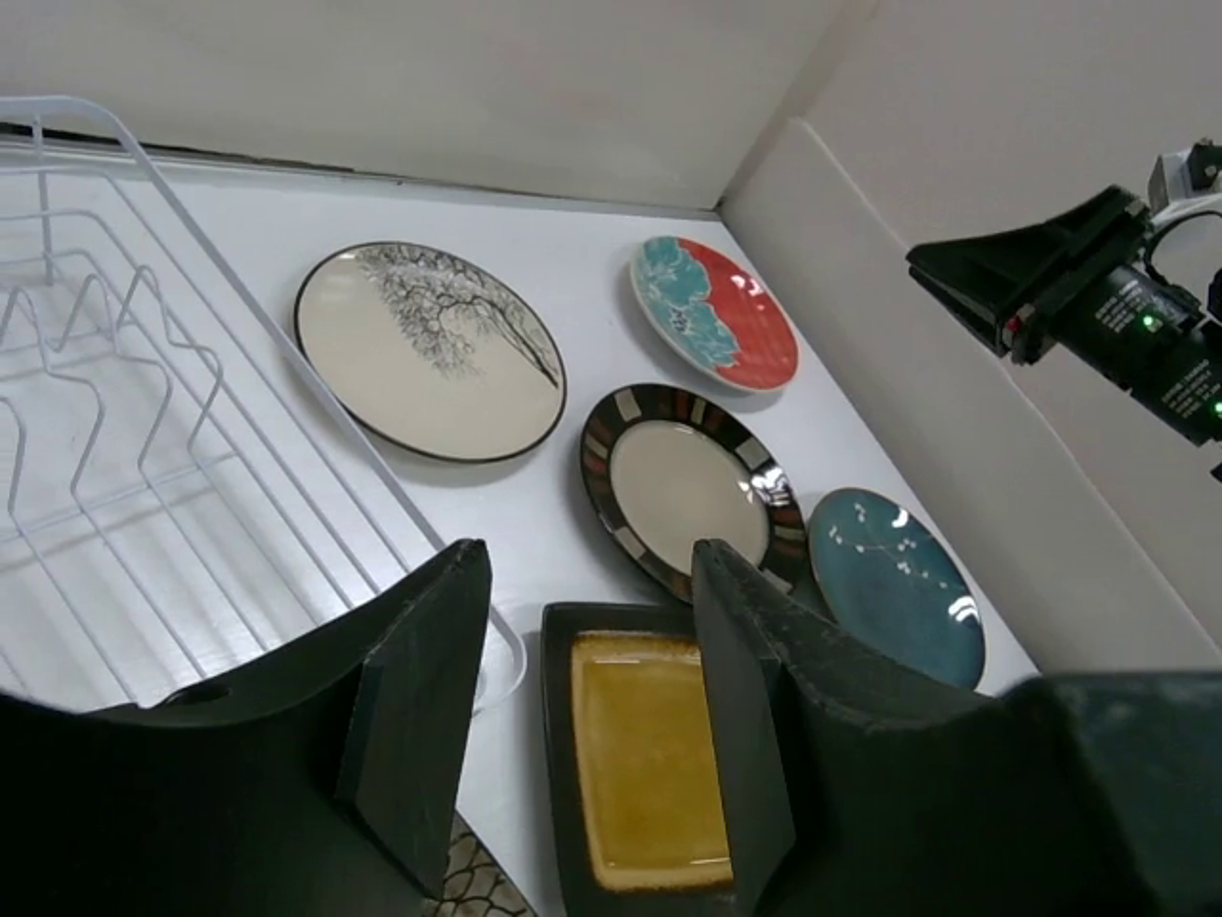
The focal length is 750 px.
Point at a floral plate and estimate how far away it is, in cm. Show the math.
Pixel: (715, 314)
Opposite edges: (644, 243), (786, 384)
Apparent size = √((786 − 644)² + (384 − 243)²) = 200 px
True size ≈ 21.4 cm
Depth = focal length × true size / apparent size = 750 × 21.4 / 200 = 80.2 cm
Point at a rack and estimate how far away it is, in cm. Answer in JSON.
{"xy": [201, 507], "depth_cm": 42.6}
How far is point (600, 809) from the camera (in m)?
0.431
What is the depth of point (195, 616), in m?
0.393
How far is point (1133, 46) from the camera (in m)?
0.655
